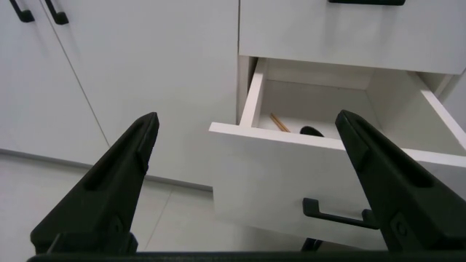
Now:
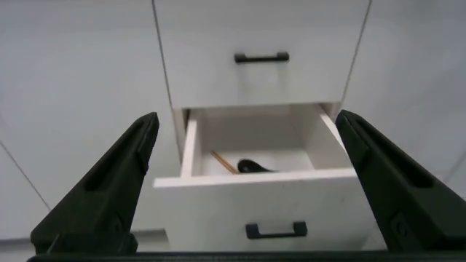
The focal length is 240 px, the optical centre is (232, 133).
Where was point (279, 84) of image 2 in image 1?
[378, 38]
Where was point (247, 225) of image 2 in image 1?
[305, 200]
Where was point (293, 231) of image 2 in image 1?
[361, 219]
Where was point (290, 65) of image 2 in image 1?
[402, 13]
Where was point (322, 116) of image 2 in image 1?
[425, 93]
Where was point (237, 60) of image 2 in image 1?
[331, 1]
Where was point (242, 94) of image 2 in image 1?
[325, 46]
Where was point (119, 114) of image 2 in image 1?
[181, 54]
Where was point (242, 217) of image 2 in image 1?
[301, 189]
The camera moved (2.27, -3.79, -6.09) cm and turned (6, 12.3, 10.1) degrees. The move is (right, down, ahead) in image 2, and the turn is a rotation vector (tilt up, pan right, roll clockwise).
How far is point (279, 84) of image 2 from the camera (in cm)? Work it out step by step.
Match in image 1: (378, 38)
Lens distortion: small
With the camera's turn undone = (378, 38) rotated by (-6, -12.3, -10.1) degrees = (297, 56)
Shift in y = 56 - 84 = -28 px
Pixels from centre = 56 - 133 = -77 px
Depth = (focal length × move down - pixels from centre × move ahead) / shift = (240 × (-3.79) - (-77) × (-6.09)) / (-28) = (-909.6 - 468.93) / (-28) = -1378.53 / (-28) = 49.2 cm
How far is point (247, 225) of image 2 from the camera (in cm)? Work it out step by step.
Match in image 1: (305, 200)
Lens distortion: small
With the camera's turn undone = (305, 200) rotated by (-6, -12.3, -10.1) degrees = (266, 215)
Shift in x = 266 - 247 = 19 px
Pixels from centre = 266 - 232 = 34 px
Depth = (focal length × move right - pixels from centre × move ahead) / shift = (240 × 2.27 - 34 × (-6.09)) / 19 = (544.8 - (-207.06)) / 19 = 751.86 / 19 = 39.6 cm
